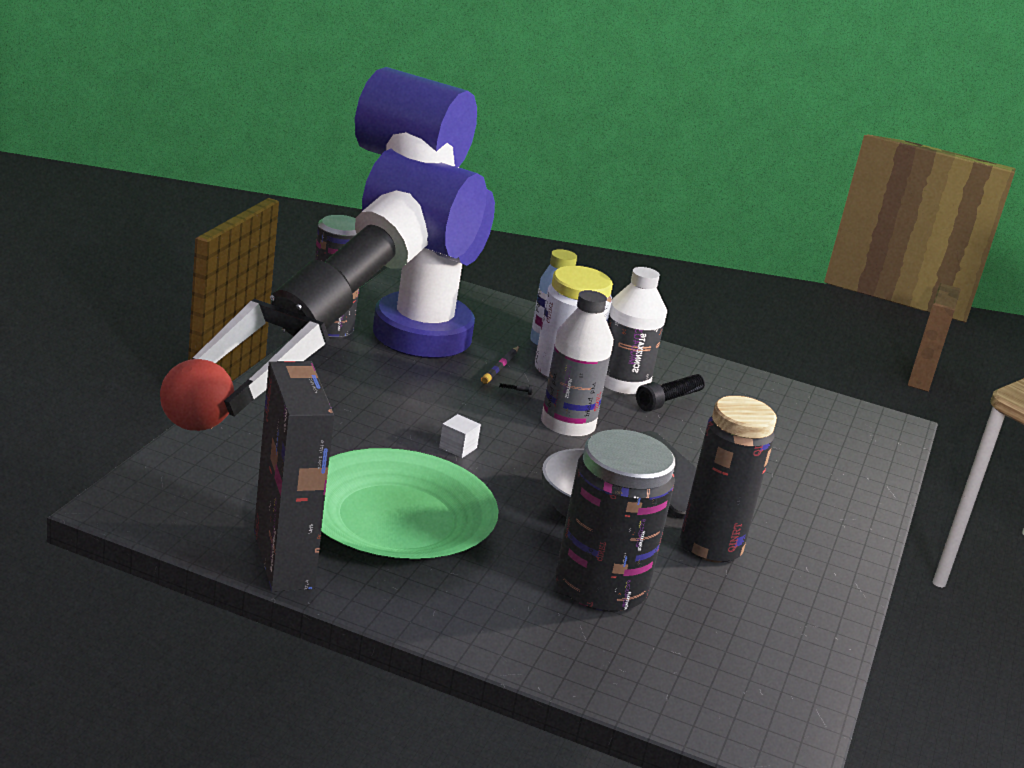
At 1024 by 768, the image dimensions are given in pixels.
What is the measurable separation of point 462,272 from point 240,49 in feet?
3.092

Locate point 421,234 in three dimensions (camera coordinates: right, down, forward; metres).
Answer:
(-0.089, -0.147, 1.462)

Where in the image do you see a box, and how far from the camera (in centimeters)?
(293, 474), 120.9 centimeters

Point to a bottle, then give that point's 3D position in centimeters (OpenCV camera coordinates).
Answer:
(635, 332), at (13.8, -5.7, 165.4)

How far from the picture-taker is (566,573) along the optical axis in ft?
4.289

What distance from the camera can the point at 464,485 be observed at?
1.429 metres

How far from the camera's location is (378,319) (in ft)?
5.576

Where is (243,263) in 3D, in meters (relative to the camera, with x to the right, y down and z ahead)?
(-0.602, -0.270, 3.329)

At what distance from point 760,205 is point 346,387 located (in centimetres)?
312.3

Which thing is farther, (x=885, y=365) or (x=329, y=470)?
(x=885, y=365)

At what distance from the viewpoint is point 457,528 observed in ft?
4.521

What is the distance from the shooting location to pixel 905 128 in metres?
4.399

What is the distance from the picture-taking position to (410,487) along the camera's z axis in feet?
4.701

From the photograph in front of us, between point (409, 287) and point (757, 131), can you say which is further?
point (757, 131)

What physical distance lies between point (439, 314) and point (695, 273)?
2935 mm

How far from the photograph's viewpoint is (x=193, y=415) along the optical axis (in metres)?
1.294

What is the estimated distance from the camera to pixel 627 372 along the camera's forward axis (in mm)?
1677

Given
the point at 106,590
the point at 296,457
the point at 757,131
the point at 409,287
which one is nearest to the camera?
the point at 296,457

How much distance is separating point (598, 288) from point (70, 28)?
321.3 centimetres
